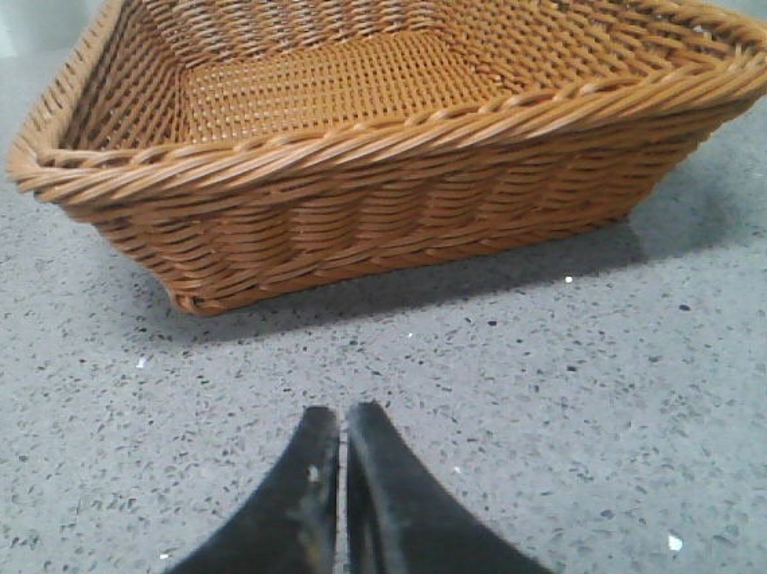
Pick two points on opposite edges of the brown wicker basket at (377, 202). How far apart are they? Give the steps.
True span ≈ 20.8 cm
Opposite edges: (8, 157), (686, 157)
Apparent span = 686 - 8 = 678 px
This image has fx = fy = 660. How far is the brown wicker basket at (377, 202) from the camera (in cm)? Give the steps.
Distance from the camera = focal length · true span / apparent span = 660 · 20.8 / 678 = 20.2 cm
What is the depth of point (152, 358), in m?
0.22
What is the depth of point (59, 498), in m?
0.17
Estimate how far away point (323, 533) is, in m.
0.08
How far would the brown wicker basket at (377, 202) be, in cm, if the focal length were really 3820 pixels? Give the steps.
Distance from the camera = focal length · true span / apparent span = 3820 · 20.8 / 678 = 117.2 cm
